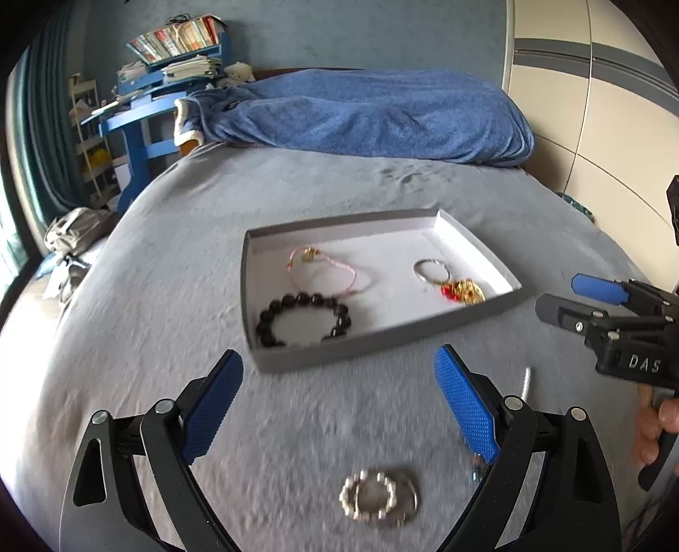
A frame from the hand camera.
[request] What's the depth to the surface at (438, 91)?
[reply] 79.0 centimetres
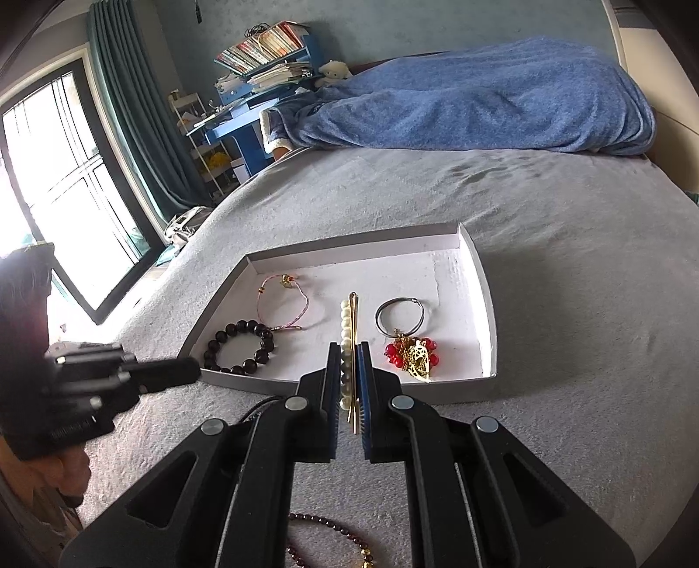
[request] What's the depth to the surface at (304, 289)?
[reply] 32.0 centimetres
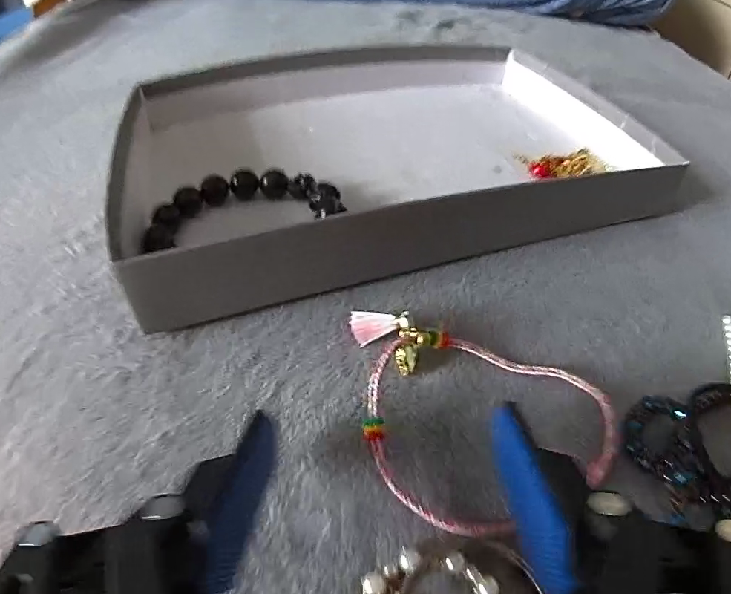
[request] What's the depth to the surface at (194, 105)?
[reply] 26.7 centimetres
